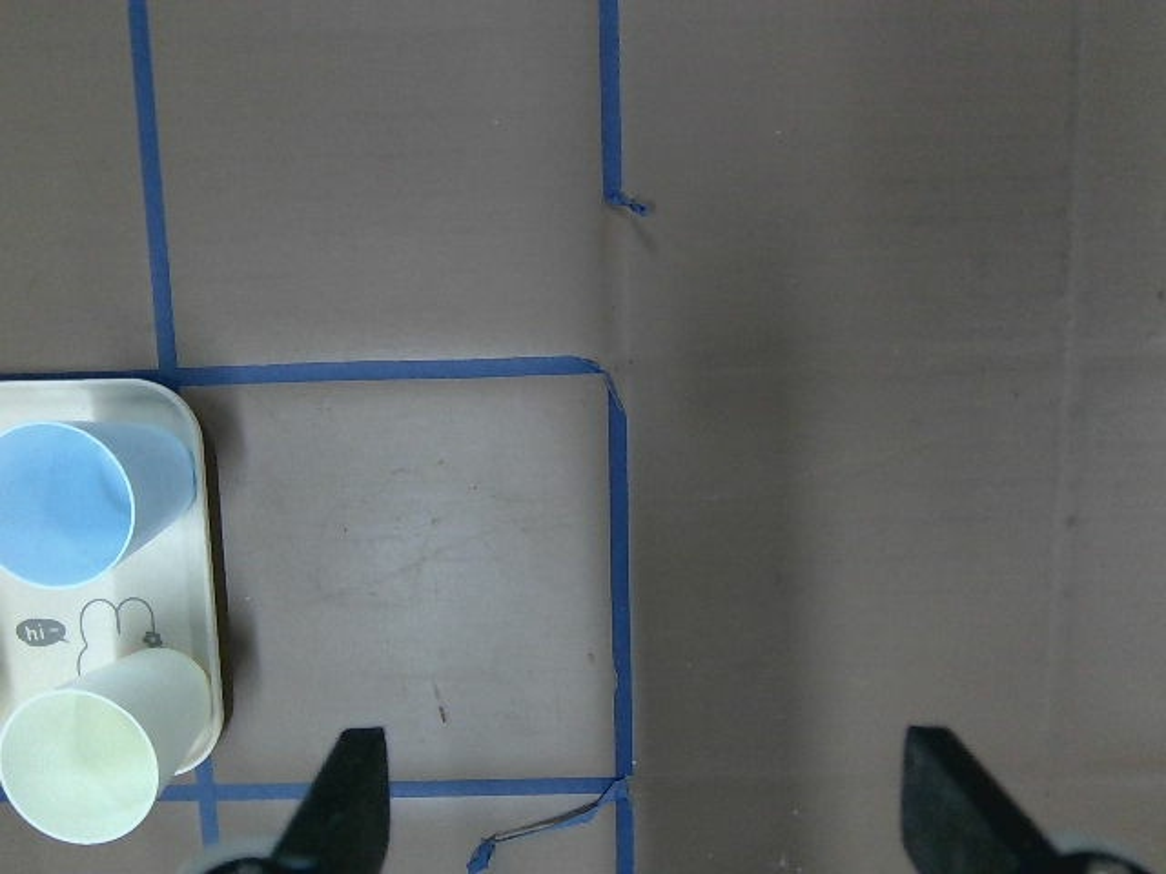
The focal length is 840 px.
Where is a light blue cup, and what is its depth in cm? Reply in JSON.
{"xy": [92, 490], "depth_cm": 45.3}
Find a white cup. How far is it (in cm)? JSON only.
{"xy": [92, 751], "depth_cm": 45.2}
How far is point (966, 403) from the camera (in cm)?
45.1
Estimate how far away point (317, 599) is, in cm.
47.0
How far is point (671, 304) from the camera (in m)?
0.446
